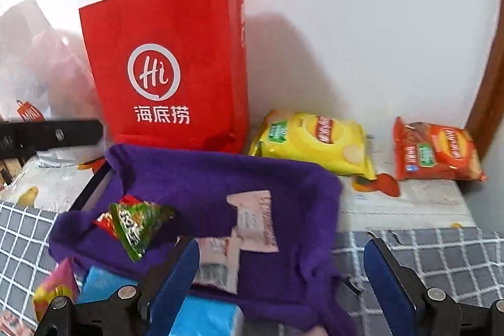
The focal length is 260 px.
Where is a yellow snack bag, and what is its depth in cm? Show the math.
Location: (331, 143)
Opposite edges: (259, 133), (366, 151)
Apparent size = √((366 − 259)² + (151 − 133)²) = 109 px
Actual size ≈ 16.8 cm
Depth = focal length × actual size ÷ apparent size = 260 × 16.8 ÷ 109 = 40.1 cm
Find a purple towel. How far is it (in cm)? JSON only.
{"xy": [289, 285], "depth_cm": 24.7}
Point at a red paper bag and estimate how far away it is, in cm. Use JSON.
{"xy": [166, 48], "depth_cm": 27.0}
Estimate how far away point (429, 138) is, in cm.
40.1
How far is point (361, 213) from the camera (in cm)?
33.6
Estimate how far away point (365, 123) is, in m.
0.476
